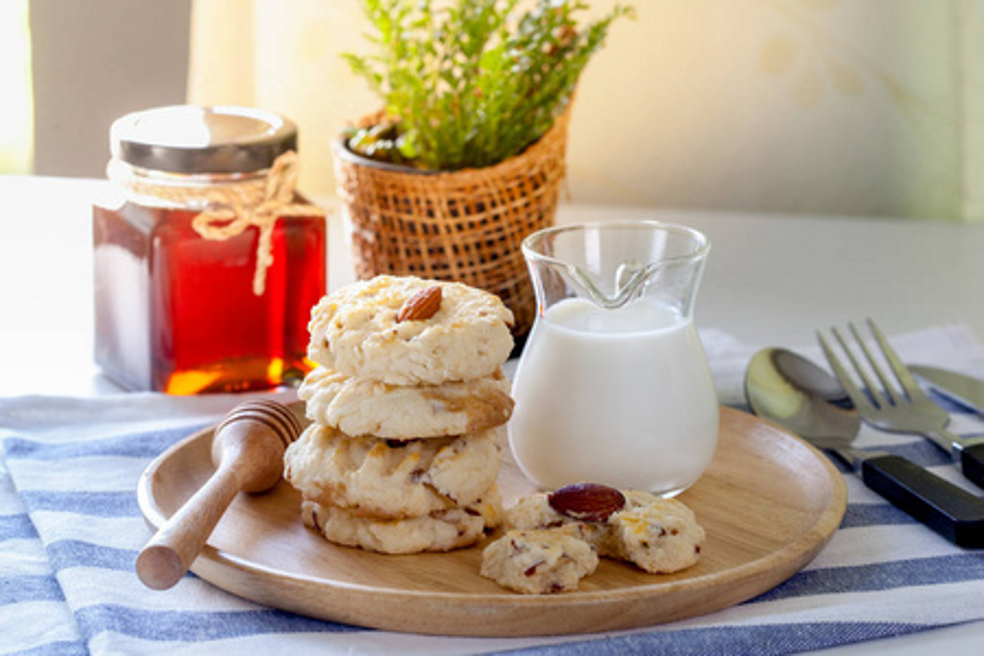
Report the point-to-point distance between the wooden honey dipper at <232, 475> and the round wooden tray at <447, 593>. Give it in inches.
Approx. 3.8 in.
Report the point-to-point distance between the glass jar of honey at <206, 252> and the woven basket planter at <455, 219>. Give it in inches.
Approx. 4.3 in.
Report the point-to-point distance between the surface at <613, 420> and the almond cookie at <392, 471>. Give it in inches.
Approx. 3.3 in.
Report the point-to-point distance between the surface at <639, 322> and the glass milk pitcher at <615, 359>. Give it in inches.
Approx. 0.8 in.
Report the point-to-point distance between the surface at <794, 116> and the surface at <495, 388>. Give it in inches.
Approx. 19.8 in.
